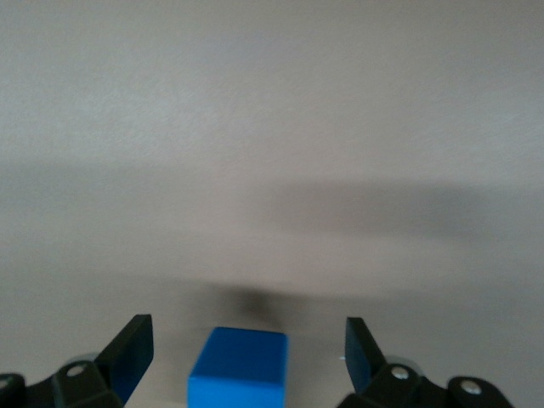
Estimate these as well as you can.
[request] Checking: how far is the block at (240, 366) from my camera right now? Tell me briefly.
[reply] Relative to the camera, the block at (240, 366) sits at a depth of 0.172 meters.
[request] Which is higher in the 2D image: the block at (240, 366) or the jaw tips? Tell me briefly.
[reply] The jaw tips are higher in the 2D image.
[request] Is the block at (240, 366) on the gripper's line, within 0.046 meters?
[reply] Yes.
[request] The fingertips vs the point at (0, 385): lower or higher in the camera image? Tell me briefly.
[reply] In the camera image, the fingertips appear higher than the point at (0, 385).
